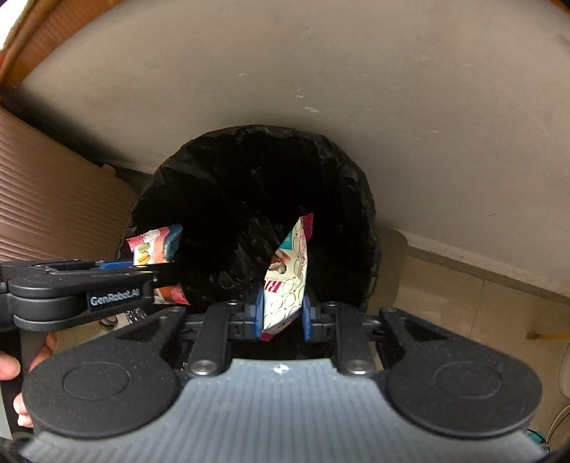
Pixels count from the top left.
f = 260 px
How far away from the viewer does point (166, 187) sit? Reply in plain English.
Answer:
It's 30.4 centimetres away.
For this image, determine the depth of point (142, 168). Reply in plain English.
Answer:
Looks like 72.8 centimetres.
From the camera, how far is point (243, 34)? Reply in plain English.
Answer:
The depth is 15.9 centimetres.
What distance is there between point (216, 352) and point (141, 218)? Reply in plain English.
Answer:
29.2 centimetres or so.
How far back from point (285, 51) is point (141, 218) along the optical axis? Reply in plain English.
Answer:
Just about 13.7 centimetres.
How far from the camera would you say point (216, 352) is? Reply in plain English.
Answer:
I'd estimate 6.3 centimetres.
